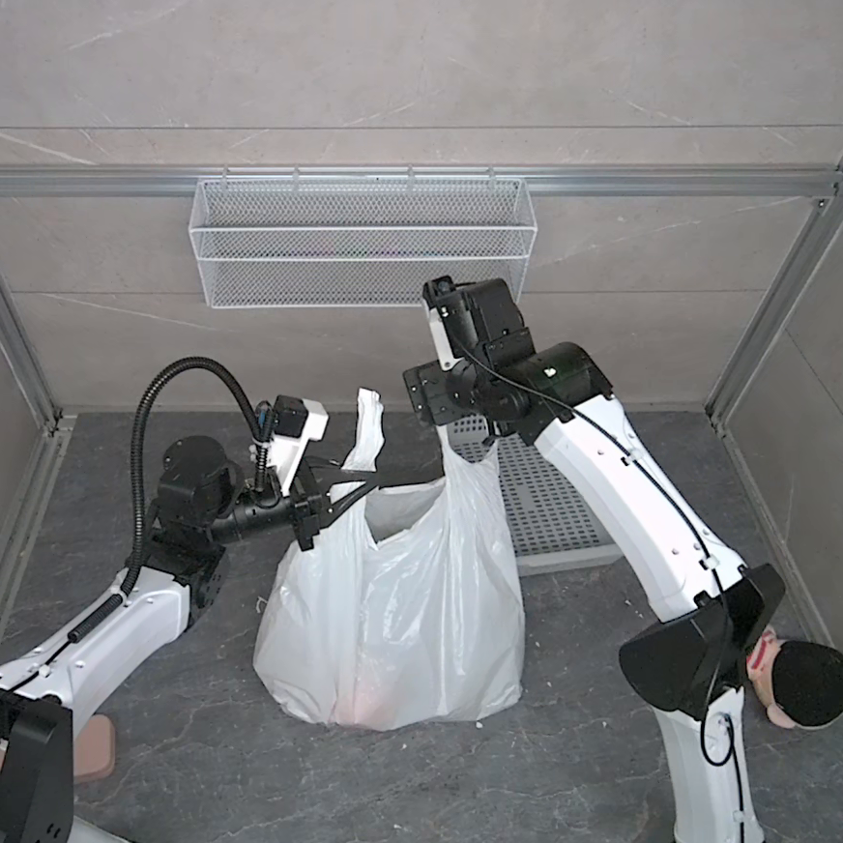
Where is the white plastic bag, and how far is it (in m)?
(401, 606), 0.820 m
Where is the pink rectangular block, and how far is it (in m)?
(96, 741), 0.853 m
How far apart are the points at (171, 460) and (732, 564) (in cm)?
46.9
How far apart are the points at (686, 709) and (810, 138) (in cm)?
78.3
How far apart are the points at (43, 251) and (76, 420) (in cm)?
30.5
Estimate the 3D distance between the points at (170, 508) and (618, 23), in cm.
73.8
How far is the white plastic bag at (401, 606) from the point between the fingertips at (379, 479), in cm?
17.1
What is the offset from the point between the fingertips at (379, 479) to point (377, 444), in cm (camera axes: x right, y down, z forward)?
-0.3, -3.5, -3.8
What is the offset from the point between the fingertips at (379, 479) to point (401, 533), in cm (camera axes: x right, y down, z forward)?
2.9, 6.4, 7.7
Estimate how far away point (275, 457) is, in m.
0.689
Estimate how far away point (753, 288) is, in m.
1.085
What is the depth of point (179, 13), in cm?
78.8
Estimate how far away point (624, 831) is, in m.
0.809
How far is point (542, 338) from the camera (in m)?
1.147
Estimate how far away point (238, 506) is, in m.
0.677
